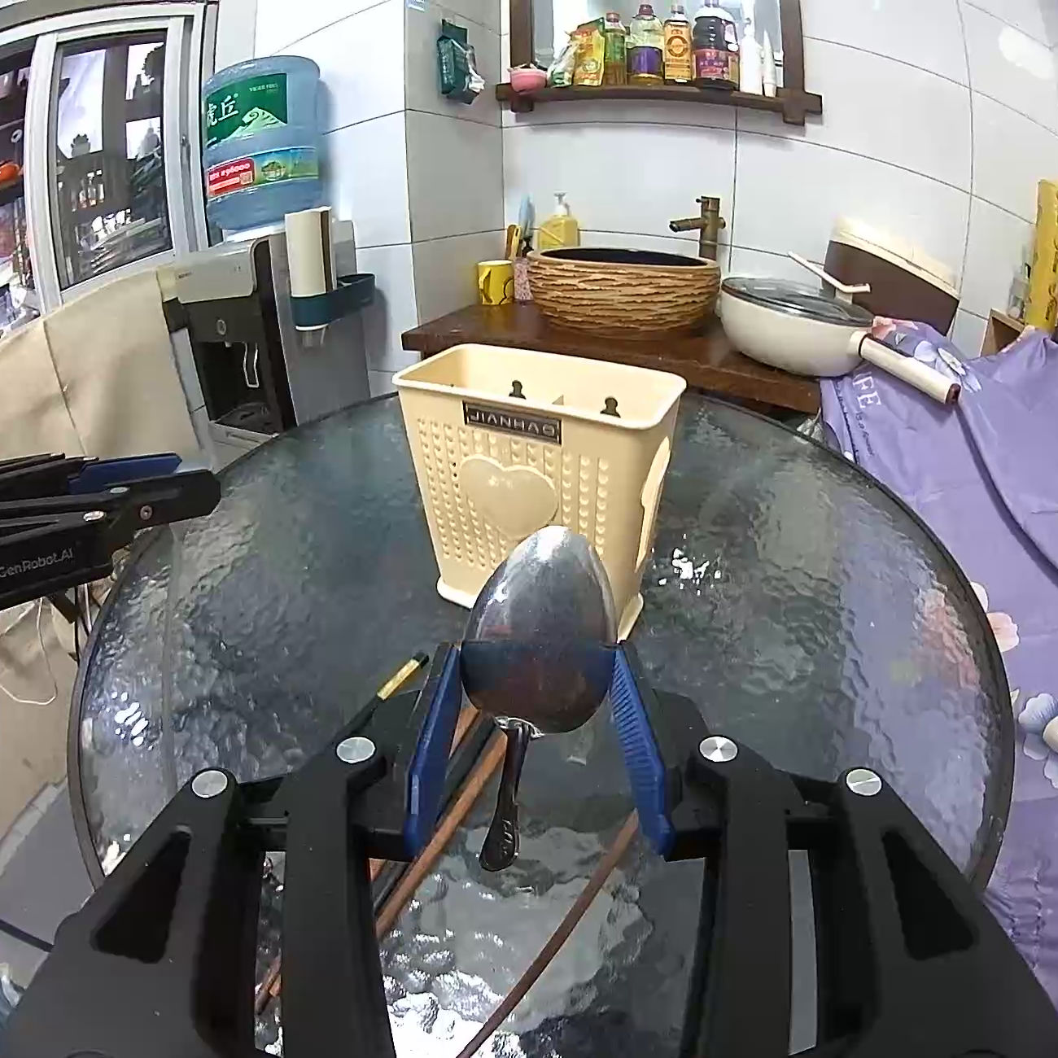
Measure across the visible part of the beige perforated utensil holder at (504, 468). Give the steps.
True size ≈ 13.5 cm
Edge pixels: (414, 460), (657, 508)
Size in the image = √((657 − 414)² + (508 − 460)²) = 248 px
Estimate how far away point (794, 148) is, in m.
0.768
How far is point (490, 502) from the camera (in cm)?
26.5
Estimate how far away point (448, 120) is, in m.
0.825
